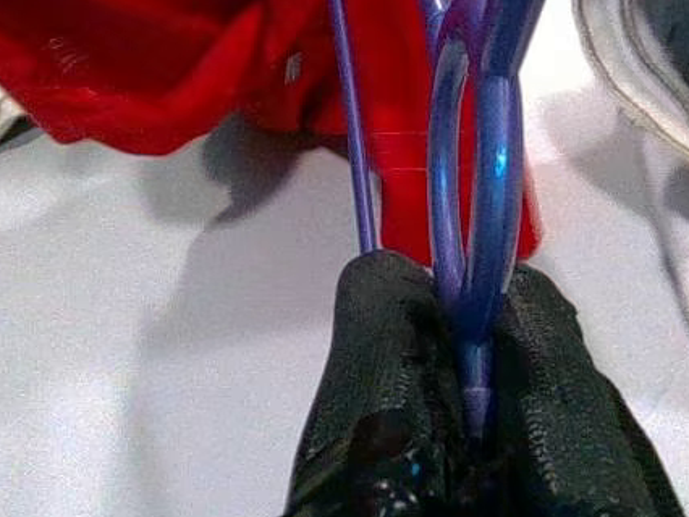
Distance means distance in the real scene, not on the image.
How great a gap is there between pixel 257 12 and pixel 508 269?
214 mm

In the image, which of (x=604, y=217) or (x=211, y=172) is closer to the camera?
(x=604, y=217)

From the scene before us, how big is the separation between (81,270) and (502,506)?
13.45 inches

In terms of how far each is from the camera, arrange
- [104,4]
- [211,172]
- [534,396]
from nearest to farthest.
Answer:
[534,396] → [104,4] → [211,172]

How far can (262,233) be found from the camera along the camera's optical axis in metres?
0.35

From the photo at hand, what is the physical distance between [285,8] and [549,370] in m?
0.22

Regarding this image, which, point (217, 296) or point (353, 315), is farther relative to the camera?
point (217, 296)

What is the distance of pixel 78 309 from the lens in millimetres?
342

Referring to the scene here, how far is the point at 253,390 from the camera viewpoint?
275mm

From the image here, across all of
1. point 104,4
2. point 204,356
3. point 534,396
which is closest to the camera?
point 534,396

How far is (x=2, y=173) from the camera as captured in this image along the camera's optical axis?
467 mm

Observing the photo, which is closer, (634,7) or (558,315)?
(558,315)

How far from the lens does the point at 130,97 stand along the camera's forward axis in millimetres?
263

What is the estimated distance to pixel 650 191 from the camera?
27.8 cm

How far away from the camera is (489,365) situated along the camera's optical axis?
7.4 cm

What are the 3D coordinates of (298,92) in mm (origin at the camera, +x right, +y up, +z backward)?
(-23, 84, -329)

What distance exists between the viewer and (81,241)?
0.39 meters

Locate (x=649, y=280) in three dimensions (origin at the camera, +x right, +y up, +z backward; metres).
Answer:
(0.124, -0.009, -0.257)

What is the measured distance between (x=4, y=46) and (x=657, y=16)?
0.25 meters

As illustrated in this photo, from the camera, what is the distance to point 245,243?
34.6 cm

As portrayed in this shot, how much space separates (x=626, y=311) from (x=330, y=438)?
21.9 cm

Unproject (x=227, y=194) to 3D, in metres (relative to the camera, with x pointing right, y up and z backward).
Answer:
(-0.066, 0.037, -0.380)

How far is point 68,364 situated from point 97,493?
0.08 m
